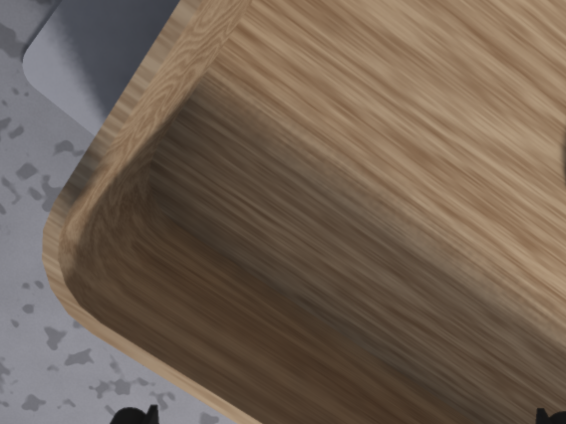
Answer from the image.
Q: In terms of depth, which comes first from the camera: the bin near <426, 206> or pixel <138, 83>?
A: pixel <138, 83>
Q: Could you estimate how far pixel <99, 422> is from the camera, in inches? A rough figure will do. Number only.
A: 11
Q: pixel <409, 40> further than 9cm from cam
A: yes
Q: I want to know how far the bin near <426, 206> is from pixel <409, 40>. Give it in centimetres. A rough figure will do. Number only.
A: 6
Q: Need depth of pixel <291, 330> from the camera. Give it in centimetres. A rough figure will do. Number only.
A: 22
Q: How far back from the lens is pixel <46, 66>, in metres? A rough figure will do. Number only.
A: 0.23
